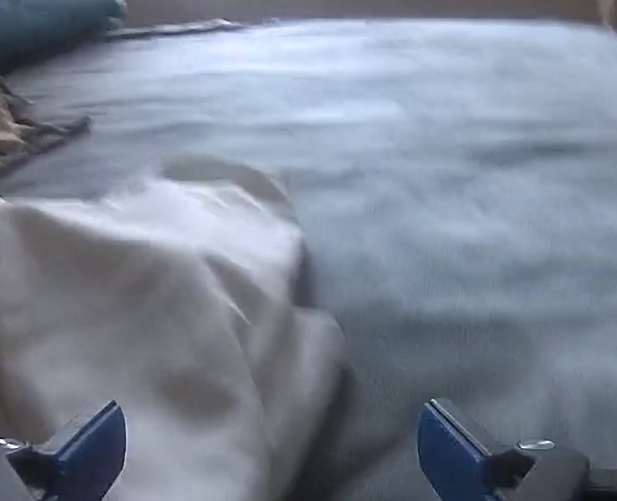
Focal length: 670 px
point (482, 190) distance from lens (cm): 57.1
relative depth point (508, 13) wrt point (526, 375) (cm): 181.9
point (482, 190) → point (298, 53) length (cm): 71.0
